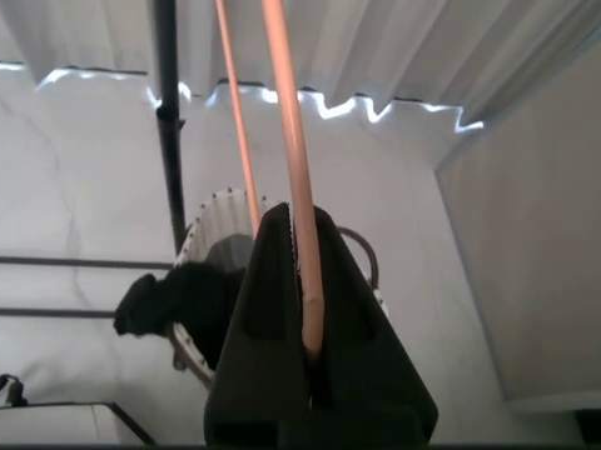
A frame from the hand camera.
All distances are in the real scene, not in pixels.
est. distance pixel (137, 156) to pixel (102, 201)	19 cm
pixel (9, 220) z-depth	108 cm
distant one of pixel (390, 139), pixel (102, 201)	pixel (390, 139)
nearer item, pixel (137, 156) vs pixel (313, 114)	pixel (137, 156)
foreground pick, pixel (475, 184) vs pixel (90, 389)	pixel (90, 389)
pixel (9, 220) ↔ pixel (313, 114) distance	105 cm
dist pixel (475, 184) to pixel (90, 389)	126 cm
